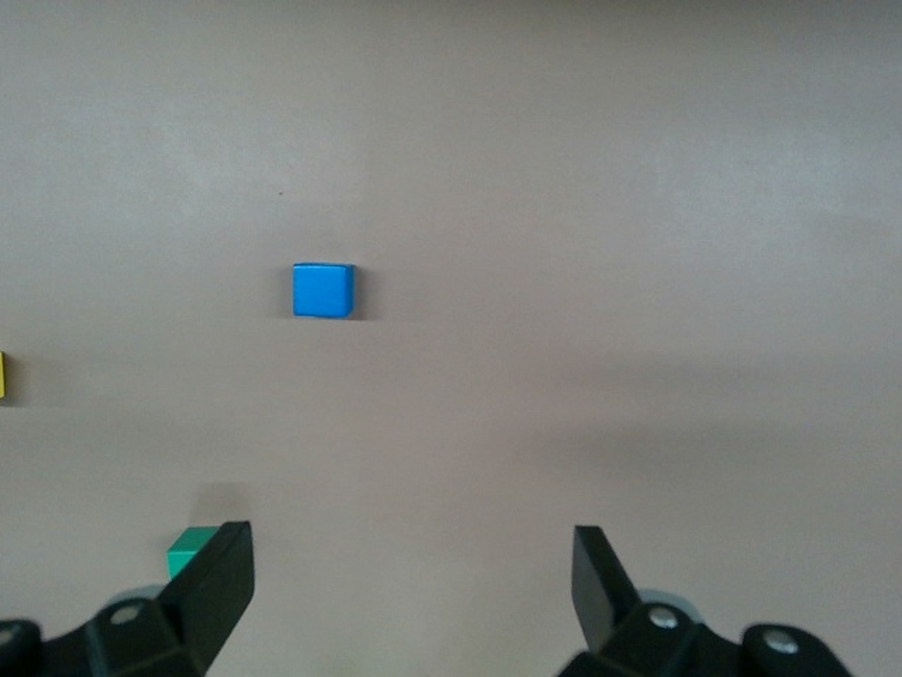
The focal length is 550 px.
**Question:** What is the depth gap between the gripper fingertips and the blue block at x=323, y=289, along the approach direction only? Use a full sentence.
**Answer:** In the pointing direction, the distance still to close between the jaws and the blue block at x=323, y=289 is 36cm.

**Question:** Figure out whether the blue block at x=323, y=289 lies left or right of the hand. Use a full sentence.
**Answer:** Aligning the TCP with the blue block at x=323, y=289 requires a shift to the left.

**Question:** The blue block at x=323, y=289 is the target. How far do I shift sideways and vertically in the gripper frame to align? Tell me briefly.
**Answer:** Go 11cm to the left and 7cm up.

